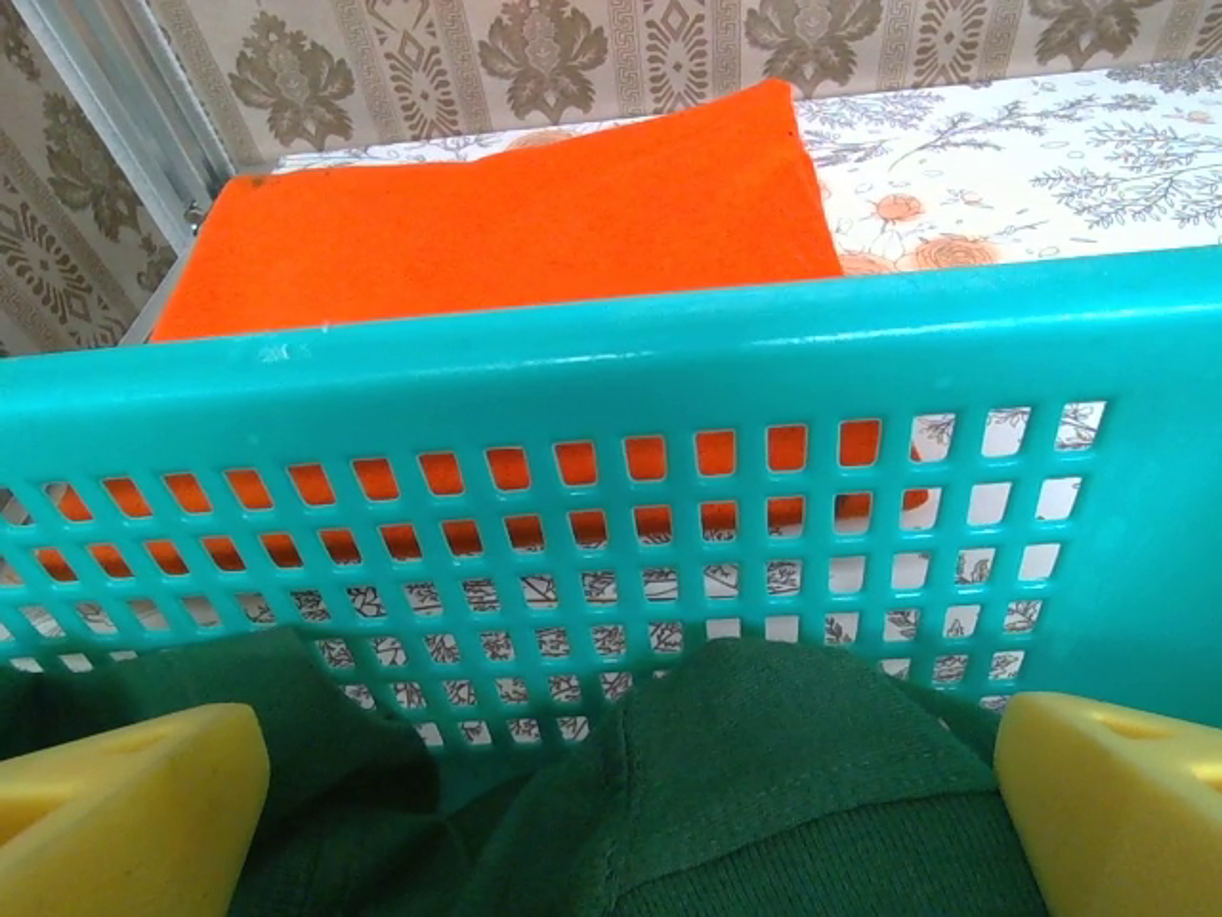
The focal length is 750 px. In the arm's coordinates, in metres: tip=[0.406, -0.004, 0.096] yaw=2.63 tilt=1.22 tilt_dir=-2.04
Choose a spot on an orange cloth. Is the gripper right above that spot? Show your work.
Orange cloth: at (697, 199)
Spot straight below the gripper: (645, 786)
Gap right in the image ≈ 0.024 m
Gap up in the image ≈ 0.215 m
Image right, in the arm's axes = (cos(yaw), sin(yaw)) = (cos(2.63), sin(2.63)) = (-0.872, 0.490)
Image up, in the arm's axes = (-sin(yaw), cos(yaw)) = (-0.490, -0.872)
Move = gap right · image right + gap up · image up = 0.024 · (-0.872, 0.490) + 0.215 · (-0.490, -0.872) = (-0.126, -0.176) m
Goal = tip + move = (0.406, -0.004) + (-0.126, -0.176) = (0.280, -0.180) m
Length of the move = √((-0.126)² + (-0.176)²) = 0.216 m
Lined up (within 0.02 m)? 0.216 ≥ 0.02, so no
